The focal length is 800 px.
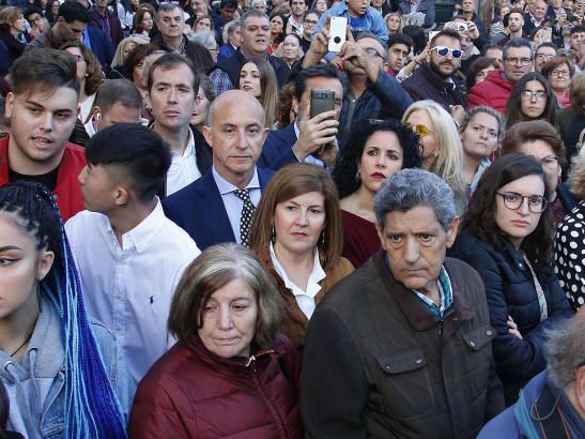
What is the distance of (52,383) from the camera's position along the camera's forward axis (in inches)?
93.7

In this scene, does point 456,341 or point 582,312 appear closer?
point 582,312

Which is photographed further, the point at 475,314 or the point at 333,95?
the point at 333,95

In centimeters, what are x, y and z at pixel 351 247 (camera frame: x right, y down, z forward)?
(27, 13, 360)

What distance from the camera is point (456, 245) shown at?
3.34 m

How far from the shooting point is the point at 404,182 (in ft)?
9.06

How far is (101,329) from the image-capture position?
8.57 feet

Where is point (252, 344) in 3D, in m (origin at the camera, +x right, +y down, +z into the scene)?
(-0.13, 0.41, 2.66)

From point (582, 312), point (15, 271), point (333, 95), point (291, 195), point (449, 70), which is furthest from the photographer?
point (449, 70)

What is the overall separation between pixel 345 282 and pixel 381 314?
0.18 meters

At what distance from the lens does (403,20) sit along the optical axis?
11467mm

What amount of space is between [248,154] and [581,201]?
1657mm

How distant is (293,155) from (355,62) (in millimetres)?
839

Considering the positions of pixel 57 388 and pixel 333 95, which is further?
pixel 333 95

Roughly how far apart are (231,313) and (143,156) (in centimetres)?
83

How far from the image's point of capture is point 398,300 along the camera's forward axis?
2587 millimetres

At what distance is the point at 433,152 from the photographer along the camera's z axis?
4203 millimetres

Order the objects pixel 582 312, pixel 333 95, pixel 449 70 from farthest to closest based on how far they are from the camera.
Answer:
pixel 449 70, pixel 333 95, pixel 582 312

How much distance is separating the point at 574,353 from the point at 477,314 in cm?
85

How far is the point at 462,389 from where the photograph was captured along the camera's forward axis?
2.57 meters

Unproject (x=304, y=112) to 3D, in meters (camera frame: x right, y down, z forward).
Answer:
(0.07, -0.64, 4.79)

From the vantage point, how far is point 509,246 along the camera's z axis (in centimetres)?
330

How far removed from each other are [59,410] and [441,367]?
1.16 metres
